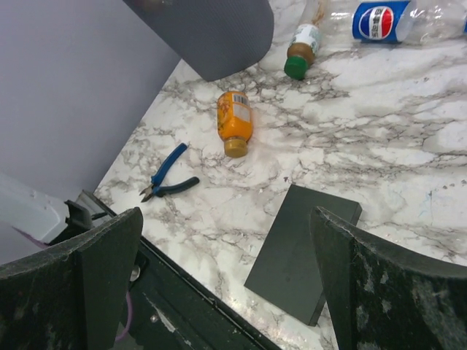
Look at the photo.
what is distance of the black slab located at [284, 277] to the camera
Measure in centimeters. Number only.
36.1
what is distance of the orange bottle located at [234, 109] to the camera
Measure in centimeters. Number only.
50.9
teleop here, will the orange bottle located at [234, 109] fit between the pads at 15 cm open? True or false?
true
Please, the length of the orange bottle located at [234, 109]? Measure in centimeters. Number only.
12.2
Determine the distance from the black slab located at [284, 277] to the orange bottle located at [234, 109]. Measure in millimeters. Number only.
295
